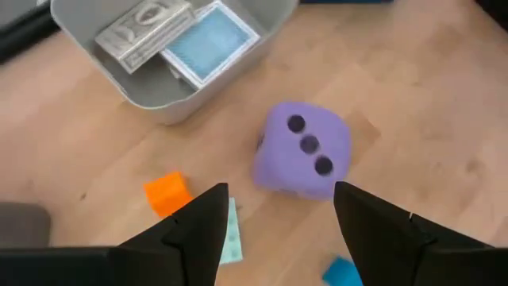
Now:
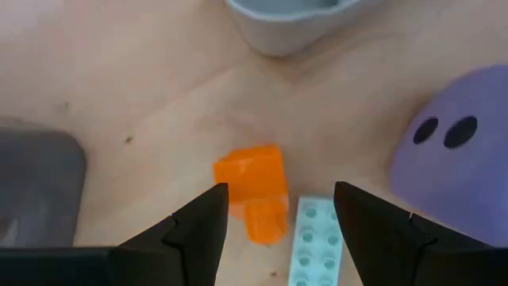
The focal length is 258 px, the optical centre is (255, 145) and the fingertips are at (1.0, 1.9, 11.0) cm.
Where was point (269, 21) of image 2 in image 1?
[153, 109]
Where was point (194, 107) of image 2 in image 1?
[126, 164]
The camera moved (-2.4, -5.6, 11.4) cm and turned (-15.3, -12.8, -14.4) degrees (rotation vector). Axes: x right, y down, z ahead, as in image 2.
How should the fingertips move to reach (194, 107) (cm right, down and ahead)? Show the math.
Same point in image 1: (126, 164)
Lens distortion: small
Corrected for the turn = (126, 164) rotated by (15.3, 12.8, 14.4) degrees = (197, 72)
Shift in y = 72 - 107 = -35 px
Pixels from centre = 72 - 145 = -73 px
Depth = (focal length * move down - pixels from centre * move ahead) / shift = (258 * (-5.6) - (-73) * 11.4) / (-35) = (-1444.8 - (-832.2)) / (-35) = -612.6 / (-35) = 17.5 cm
Right of the camera = (x - centre x) * depth / focal length = (194 - 255) * 17.5 / 258 = -4.1 cm
Down from the camera = (y - centre y) * depth / focal length = (107 - 145) * 17.5 / 258 = -2.6 cm
From the fingertips = (right, down, depth) - fingertips = (-4.1, -2.6, 17.5) - (1.0, 1.9, 11.0) = (-5.1, -4.5, 6.5) cm
Would closing now pinch that exact spot? no
